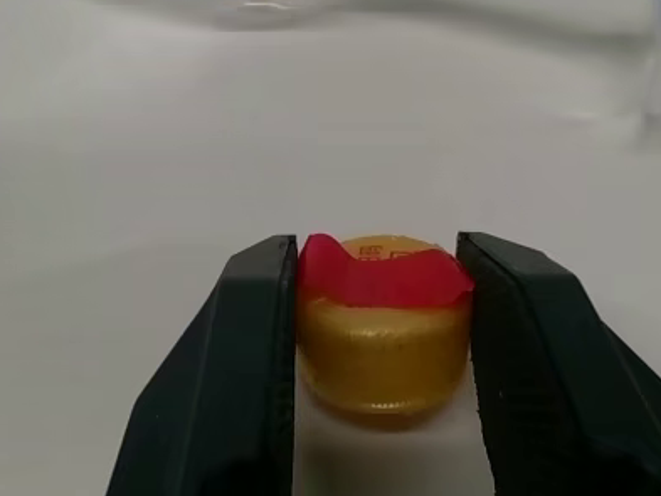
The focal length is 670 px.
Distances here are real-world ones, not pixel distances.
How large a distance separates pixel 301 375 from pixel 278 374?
0.097ft

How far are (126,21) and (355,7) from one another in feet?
0.189

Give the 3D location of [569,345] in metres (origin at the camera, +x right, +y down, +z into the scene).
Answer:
(0.025, 0.010, 0.070)

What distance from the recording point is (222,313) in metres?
0.076

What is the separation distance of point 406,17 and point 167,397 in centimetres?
12.1

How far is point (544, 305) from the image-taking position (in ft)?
0.252

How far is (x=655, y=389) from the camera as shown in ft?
0.222

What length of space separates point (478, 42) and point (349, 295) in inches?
3.65

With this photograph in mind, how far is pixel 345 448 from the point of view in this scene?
9.2 cm

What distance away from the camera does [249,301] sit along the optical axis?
78 mm

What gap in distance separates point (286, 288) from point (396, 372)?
0.018 metres

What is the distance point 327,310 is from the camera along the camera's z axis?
8.7cm

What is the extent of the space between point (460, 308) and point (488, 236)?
18 mm

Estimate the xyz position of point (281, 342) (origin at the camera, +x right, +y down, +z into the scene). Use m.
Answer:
(-0.005, 0.010, 0.073)

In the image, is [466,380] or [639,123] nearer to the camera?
[466,380]

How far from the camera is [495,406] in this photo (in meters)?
0.088

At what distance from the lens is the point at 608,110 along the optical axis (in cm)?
15.1

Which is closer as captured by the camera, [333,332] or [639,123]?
[333,332]

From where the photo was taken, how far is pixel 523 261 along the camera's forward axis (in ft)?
0.288

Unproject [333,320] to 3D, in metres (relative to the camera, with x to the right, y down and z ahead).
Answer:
(0.000, 0.009, 0.086)
